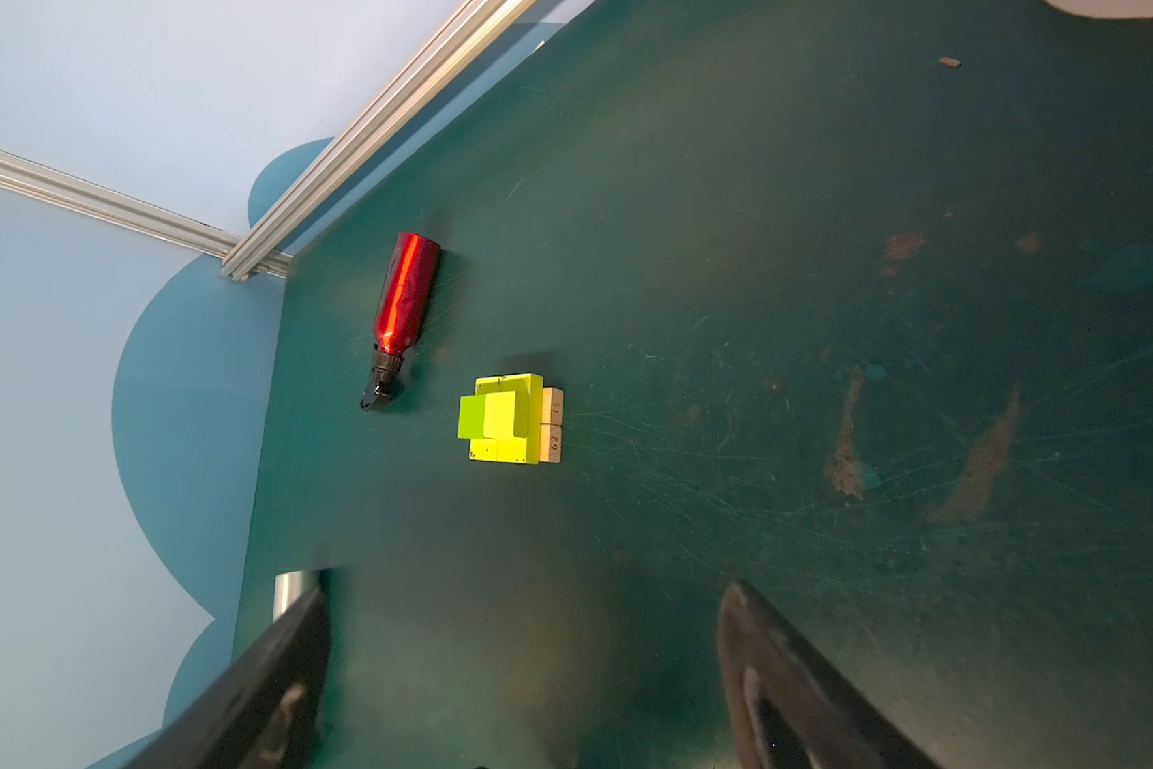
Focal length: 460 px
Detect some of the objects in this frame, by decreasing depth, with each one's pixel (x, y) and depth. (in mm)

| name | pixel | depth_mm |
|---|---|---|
| red metal bottle | [414, 258] | 469 |
| yellow-green block | [472, 409] | 348 |
| wooden block | [552, 407] | 338 |
| wooden block | [550, 435] | 332 |
| yellow-green block | [501, 421] | 325 |

